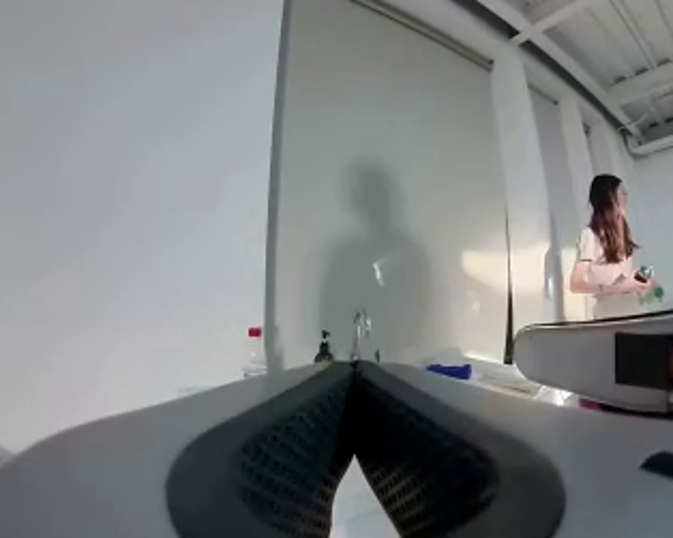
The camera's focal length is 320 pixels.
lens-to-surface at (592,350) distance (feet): 0.3
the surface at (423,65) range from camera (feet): 5.4
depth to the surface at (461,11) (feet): 5.3
